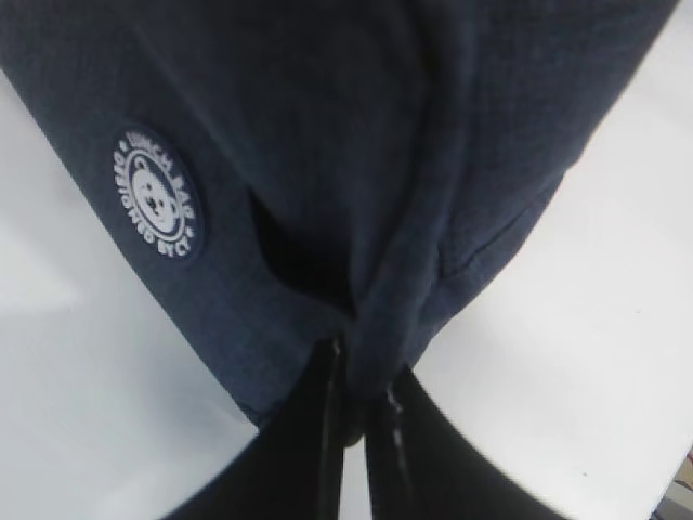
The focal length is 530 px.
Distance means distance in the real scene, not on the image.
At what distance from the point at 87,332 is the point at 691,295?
0.787 ft

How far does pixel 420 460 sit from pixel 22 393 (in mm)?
164

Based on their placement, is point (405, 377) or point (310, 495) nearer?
point (310, 495)

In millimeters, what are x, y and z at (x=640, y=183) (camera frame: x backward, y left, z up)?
(-237, -129, 26)

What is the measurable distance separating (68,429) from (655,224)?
244 mm

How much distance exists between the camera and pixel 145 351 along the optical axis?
0.627ft

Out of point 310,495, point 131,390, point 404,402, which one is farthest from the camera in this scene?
point 131,390

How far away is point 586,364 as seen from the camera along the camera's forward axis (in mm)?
212

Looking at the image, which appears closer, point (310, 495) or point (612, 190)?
point (310, 495)

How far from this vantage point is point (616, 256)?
0.741ft

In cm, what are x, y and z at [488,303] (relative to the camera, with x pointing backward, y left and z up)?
(-21.2, -5.7, -2.4)

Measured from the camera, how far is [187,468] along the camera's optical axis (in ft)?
0.602

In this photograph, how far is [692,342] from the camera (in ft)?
0.724

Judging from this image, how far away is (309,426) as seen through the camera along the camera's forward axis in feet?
0.267

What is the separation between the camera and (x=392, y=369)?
10.1 centimetres

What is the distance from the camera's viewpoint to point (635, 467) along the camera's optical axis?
0.668 feet

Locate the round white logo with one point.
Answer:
(157, 195)

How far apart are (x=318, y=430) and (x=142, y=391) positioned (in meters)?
0.129
